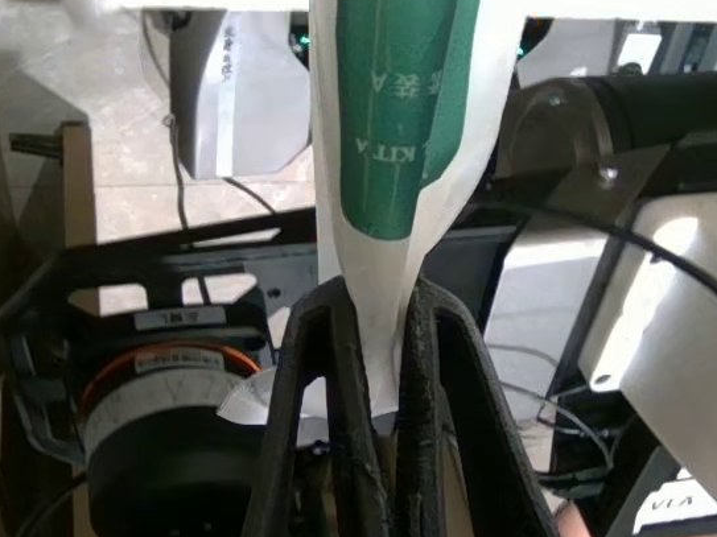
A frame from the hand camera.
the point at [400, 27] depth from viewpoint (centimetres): 8.7
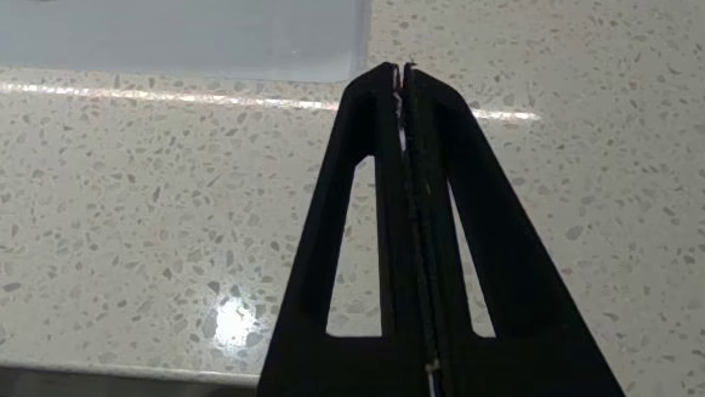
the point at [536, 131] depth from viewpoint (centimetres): 28.2
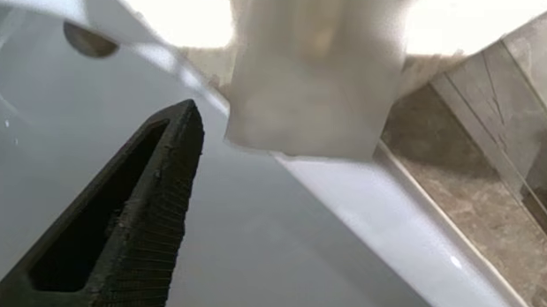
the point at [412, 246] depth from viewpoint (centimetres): 50.1
